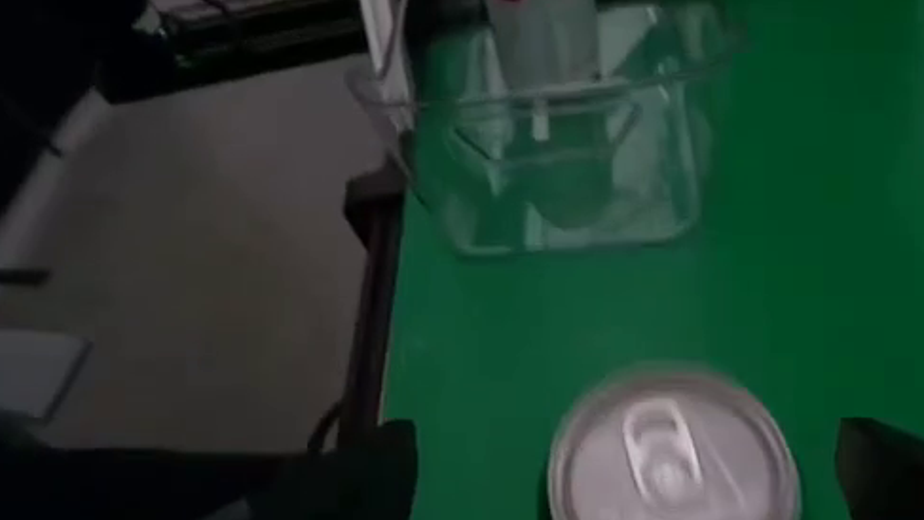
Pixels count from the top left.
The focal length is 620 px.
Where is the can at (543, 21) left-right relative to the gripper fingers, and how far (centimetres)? 1.9 centimetres left.
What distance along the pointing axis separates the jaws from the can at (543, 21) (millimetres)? About 313 millimetres.
